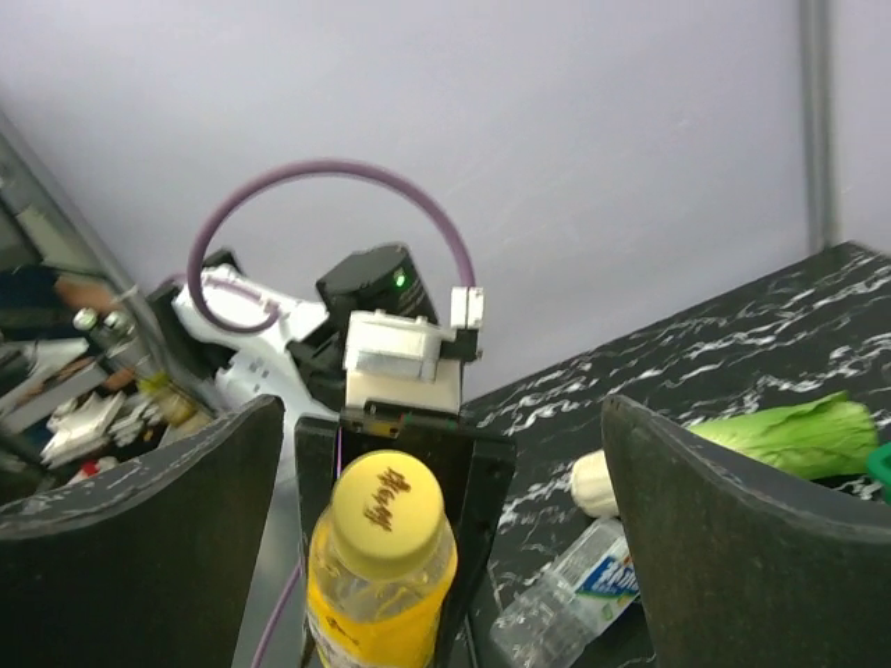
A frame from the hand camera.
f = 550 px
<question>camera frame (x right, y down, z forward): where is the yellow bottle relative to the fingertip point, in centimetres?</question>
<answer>(-1.6, 3.4, -1.1)</answer>
